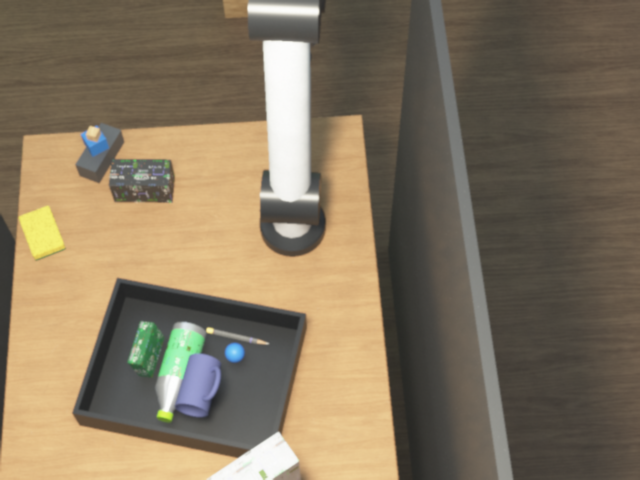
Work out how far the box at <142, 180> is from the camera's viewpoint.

About 7.9 ft

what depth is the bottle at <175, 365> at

About 7.2 ft

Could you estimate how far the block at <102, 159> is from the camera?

About 8.1 ft

